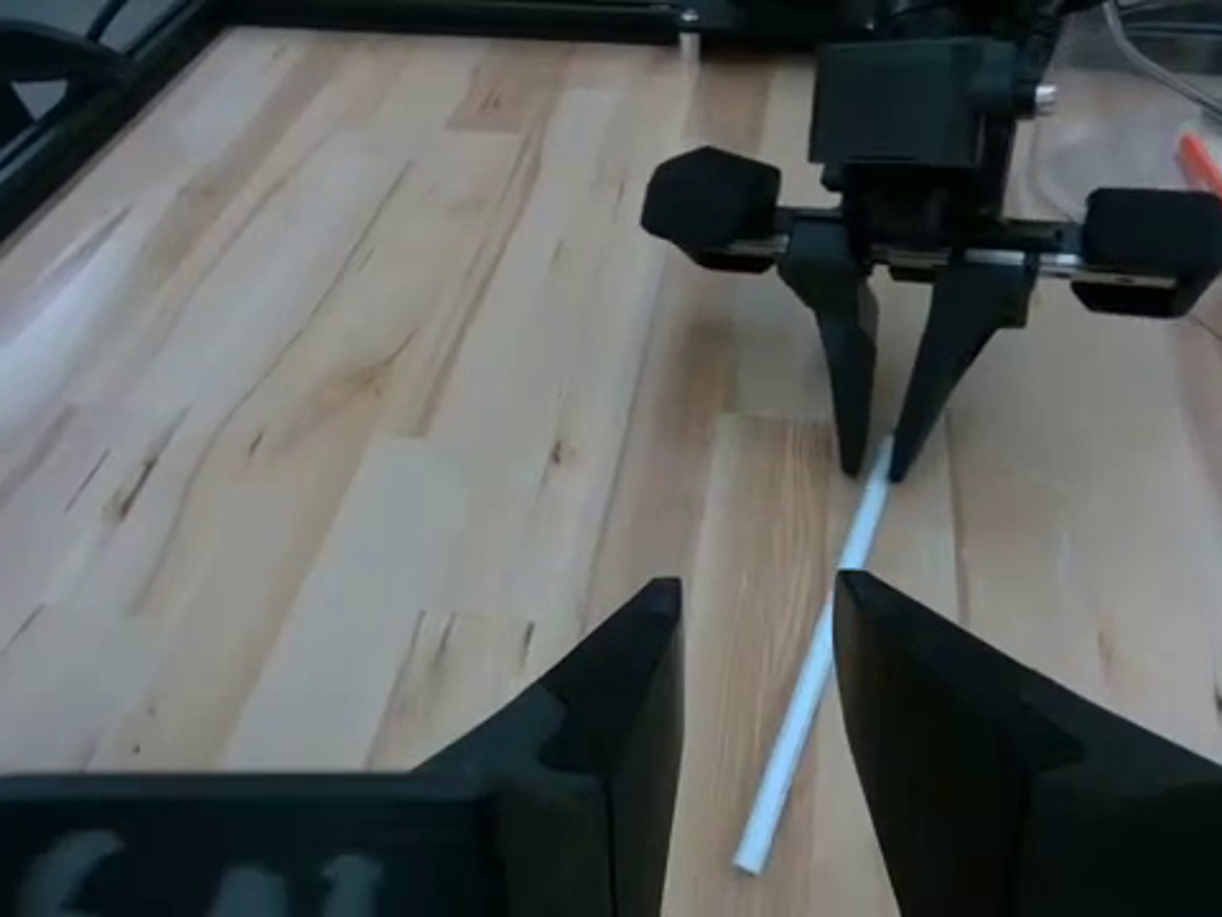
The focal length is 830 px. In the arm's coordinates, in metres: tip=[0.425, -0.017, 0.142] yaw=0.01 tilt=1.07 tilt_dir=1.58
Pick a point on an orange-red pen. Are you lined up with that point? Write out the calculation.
Orange-red pen: pixel (1205, 169)
Spot straight below the gripper: (718, 901)
Gap right in the image ≈ 0.256 m
Gap up in the image ≈ 0.331 m
Image right, in the arm's axes = (cos(yaw), sin(yaw)) = (cos(0.01), sin(0.01)) = (1.000, 0.010)
Image up, in the arm's axes = (-sin(yaw), cos(yaw)) = (-0.010, 1.000)
Move = gap right * image right + gap up * image up = 0.256 * (1.000, 0.010) + 0.331 * (-0.010, 1.000) = (0.253, 0.334) m
Target = tip + move = (0.425, -0.017) + (0.253, 0.334) = (0.678, 0.317) m
Distance to move = sqrt(0.253^2 + 0.334^2) = 0.419 m
Lined up (within 0.02 m)? 0.419 >= 0.02, so no
